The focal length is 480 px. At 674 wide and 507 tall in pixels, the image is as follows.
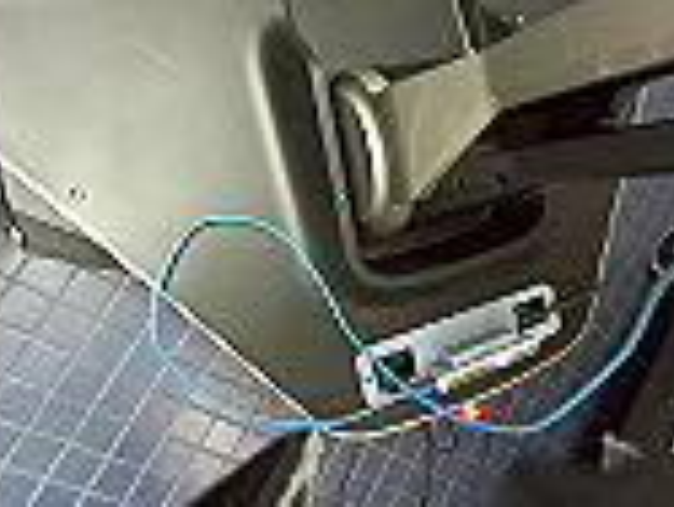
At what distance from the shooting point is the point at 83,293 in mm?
618

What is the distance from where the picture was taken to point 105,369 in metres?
0.64

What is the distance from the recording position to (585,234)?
0.50 m

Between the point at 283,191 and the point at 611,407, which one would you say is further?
the point at 611,407

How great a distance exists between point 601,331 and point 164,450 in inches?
32.09

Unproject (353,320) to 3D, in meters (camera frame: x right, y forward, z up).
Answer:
(0.014, 0.408, -0.057)

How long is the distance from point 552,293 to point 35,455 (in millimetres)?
648

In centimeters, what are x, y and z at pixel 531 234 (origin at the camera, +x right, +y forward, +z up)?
(17.9, 43.7, 1.7)

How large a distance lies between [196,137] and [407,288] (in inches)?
8.27

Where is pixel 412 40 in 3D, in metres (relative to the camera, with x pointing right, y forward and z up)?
(0.071, 0.455, 0.200)

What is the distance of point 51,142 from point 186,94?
0.10 meters

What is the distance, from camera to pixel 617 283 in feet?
3.04

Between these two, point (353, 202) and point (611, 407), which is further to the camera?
point (611, 407)

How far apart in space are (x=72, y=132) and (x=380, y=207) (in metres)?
0.21

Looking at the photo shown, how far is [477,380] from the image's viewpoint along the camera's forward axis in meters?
0.45

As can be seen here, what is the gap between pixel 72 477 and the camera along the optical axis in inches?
25.10

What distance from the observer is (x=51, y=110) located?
337 millimetres

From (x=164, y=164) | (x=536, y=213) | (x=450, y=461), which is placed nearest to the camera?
(x=164, y=164)

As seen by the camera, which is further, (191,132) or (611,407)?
(611,407)

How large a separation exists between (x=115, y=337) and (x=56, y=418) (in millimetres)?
122

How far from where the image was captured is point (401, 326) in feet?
1.39

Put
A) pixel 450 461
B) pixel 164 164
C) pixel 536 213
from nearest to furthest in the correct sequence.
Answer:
pixel 164 164
pixel 536 213
pixel 450 461

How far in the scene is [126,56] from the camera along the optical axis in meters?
0.35
